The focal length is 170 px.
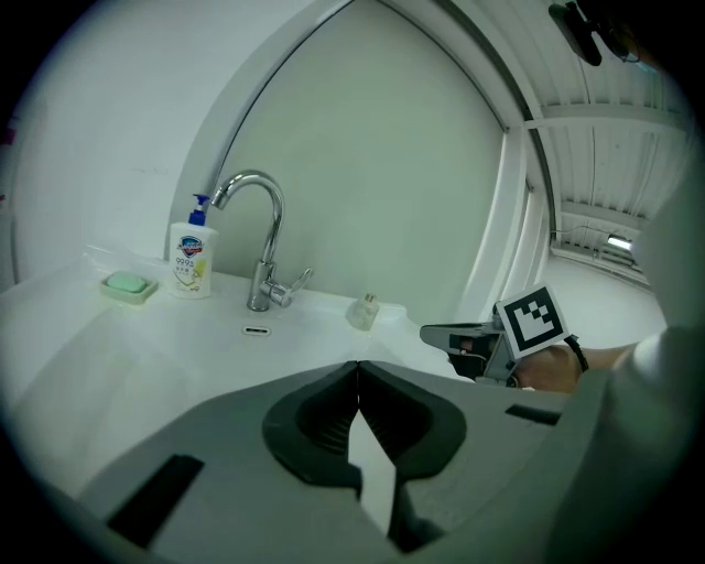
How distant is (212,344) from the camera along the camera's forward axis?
0.251 m

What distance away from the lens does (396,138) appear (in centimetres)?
55.6

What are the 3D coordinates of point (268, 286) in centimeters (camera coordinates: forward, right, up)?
(31.1, -17.1, -1.0)

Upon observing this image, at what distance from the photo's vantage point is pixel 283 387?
0.070 metres

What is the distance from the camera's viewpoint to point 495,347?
0.144 meters

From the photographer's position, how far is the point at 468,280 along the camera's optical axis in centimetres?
112.1

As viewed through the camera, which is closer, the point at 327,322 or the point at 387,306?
the point at 327,322

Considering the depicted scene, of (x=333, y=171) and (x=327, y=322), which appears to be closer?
(x=327, y=322)

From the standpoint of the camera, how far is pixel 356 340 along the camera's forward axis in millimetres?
409

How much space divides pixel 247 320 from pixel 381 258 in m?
0.548

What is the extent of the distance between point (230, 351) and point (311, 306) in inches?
8.82

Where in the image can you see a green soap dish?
(129, 288)

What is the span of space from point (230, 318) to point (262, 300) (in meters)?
0.075

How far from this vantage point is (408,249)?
746 mm

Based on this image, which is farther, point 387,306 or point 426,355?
point 387,306

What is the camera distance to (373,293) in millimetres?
726

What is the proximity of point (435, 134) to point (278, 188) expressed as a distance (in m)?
0.890

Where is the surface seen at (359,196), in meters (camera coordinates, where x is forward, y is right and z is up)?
(0.570, 0.022, 0.313)

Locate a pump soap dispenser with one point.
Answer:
(190, 261)
